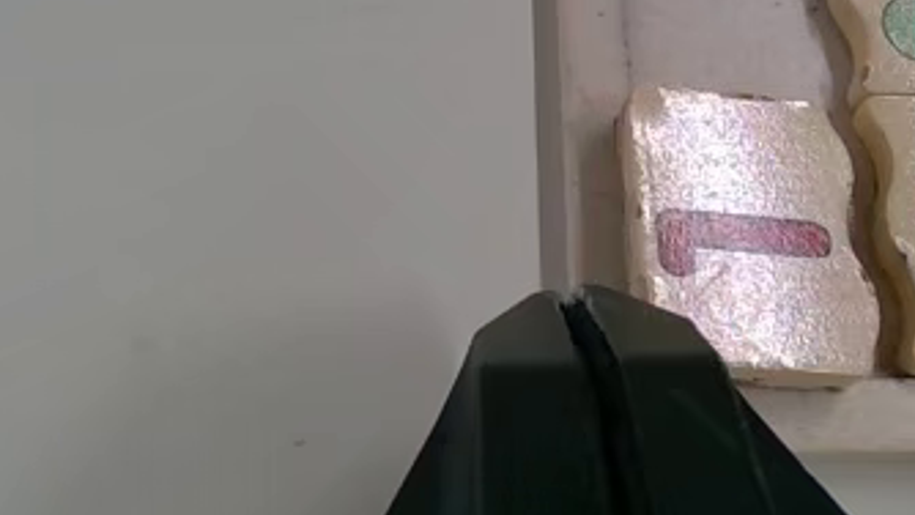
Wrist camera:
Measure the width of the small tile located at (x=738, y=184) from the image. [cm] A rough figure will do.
around 3 centimetres
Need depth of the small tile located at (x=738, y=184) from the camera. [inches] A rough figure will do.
around 5 inches
